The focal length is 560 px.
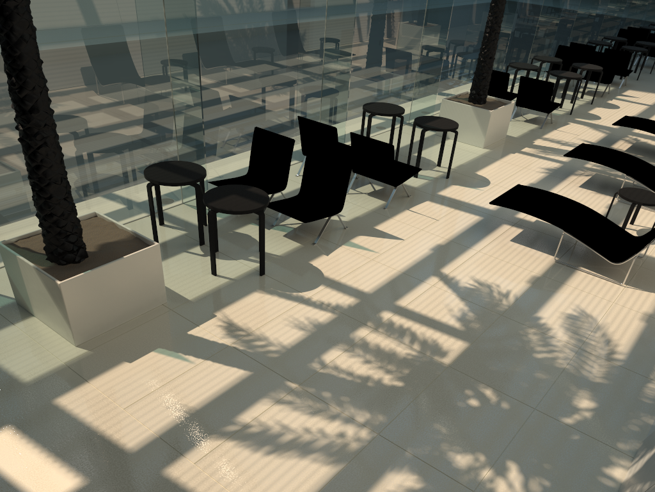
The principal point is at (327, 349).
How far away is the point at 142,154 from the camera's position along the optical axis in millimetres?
6597

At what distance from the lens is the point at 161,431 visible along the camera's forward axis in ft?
13.8

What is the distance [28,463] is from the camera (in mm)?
3877

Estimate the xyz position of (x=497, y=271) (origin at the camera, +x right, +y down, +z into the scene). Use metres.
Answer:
(1.98, -0.91, 6.51)

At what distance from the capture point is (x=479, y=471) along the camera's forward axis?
13.4 ft

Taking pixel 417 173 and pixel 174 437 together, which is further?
pixel 417 173

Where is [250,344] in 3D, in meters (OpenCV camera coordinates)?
(-0.71, -0.05, 5.11)

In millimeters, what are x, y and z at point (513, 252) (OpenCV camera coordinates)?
(2316, -1206, 6926)

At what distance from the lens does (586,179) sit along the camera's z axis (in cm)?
920

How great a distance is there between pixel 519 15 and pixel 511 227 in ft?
27.2

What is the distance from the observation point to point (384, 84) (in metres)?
9.85

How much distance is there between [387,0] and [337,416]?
25.0 feet

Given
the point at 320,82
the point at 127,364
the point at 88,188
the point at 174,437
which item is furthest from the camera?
the point at 320,82

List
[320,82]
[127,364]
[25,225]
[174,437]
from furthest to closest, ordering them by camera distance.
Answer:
[320,82] → [25,225] → [127,364] → [174,437]

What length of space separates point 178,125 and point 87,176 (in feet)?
4.28

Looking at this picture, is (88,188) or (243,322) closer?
(243,322)

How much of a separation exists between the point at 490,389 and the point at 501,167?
589 cm

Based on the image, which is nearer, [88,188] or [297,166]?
[88,188]

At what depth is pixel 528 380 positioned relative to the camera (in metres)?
4.96

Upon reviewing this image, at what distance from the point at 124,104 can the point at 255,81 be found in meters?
2.05

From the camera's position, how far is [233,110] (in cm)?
739

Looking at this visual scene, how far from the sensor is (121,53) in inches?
231

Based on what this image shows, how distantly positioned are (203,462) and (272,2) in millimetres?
6133
